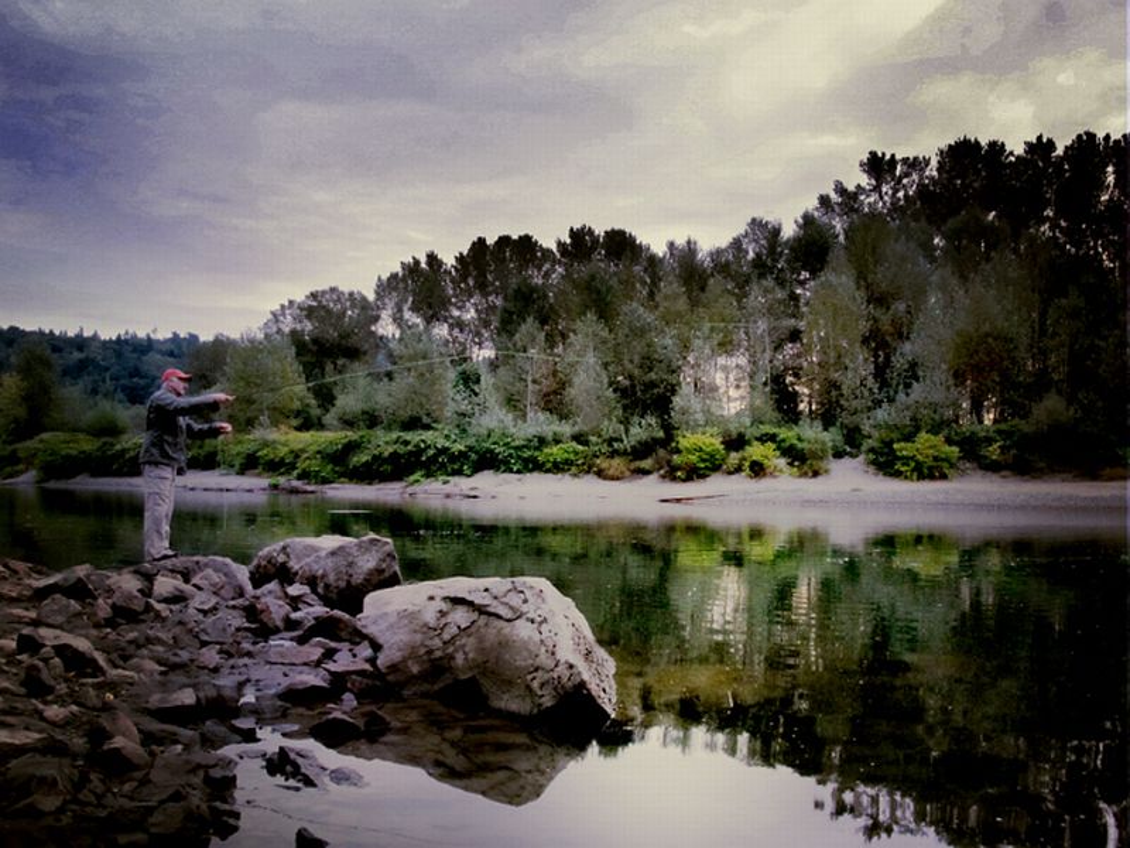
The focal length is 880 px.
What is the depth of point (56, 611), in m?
6.516
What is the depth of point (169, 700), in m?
5.148
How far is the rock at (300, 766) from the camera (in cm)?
447.7
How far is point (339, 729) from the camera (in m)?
5.242
